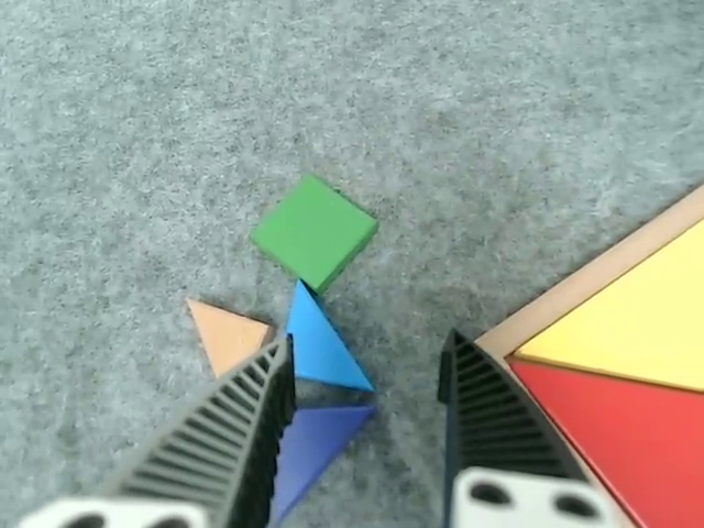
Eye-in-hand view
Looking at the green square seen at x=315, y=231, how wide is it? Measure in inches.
Approximately 1.3 in.
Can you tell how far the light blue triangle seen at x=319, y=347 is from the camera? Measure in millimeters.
The light blue triangle seen at x=319, y=347 sits about 158 mm away.
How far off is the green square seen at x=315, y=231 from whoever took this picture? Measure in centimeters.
17.1 cm from the camera.
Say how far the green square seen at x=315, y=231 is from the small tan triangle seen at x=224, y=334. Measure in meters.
~0.045 m
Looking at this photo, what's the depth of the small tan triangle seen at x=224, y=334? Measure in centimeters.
I'd say 16.2 cm.
